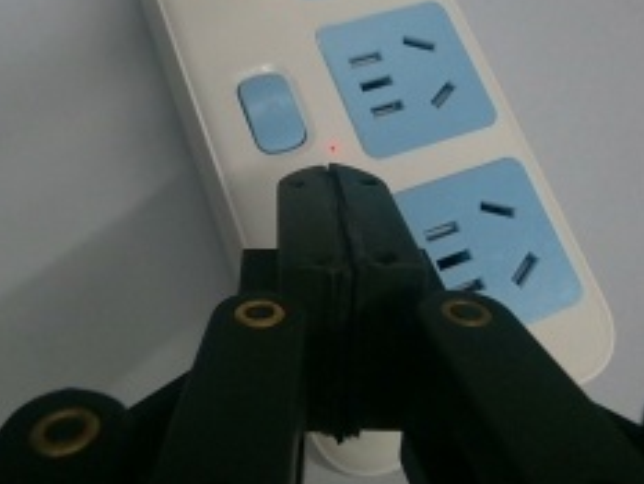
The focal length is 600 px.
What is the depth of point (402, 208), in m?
0.127
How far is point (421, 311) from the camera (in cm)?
7.3
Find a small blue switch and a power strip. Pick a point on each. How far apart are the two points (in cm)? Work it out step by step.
Small blue switch: at (263, 89), depth ≈ 13.1 cm
Power strip: at (330, 70), depth ≈ 13.4 cm
Gap across the image ≈ 1.6 cm
Depth gap = 13.4 − 13.1 = 0.3 cm
Distance = √(gap across the image² + depth gap²) = √(1.6² + 0.3²) = 1.6 cm
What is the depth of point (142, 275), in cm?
14.4
